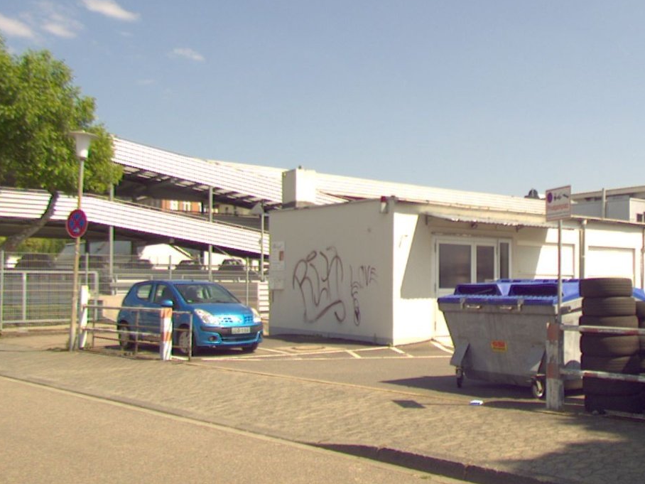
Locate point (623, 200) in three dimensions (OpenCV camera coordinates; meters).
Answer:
(23.72, -3.22, 53.23)

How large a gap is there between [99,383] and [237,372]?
206 centimetres

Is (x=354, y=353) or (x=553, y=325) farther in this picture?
(x=354, y=353)

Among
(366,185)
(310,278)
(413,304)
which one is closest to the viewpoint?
(413,304)

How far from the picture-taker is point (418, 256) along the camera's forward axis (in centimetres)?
1611

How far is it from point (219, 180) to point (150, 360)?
26433 millimetres

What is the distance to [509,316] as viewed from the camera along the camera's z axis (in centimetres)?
844

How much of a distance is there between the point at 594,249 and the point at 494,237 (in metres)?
4.14

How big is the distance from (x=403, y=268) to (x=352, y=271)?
161 cm

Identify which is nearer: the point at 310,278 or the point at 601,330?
the point at 601,330

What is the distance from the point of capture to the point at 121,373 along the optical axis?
12266mm

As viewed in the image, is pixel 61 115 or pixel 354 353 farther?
pixel 61 115

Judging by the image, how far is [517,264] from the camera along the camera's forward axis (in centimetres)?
1791

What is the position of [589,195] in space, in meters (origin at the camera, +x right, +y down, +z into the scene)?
(26.52, -4.54, 67.39)

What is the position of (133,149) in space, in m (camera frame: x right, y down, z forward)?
(-9.10, -4.40, 36.84)

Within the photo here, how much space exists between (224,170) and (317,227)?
2171cm

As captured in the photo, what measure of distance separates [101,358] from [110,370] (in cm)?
173

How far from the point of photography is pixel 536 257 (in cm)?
1834

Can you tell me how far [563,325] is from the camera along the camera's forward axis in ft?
23.7

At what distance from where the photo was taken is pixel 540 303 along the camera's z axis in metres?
8.00

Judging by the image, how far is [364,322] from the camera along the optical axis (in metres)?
16.6

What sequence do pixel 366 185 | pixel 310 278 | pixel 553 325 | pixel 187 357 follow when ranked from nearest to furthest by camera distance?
pixel 553 325
pixel 187 357
pixel 310 278
pixel 366 185

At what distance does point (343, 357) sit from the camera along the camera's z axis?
45.9 ft
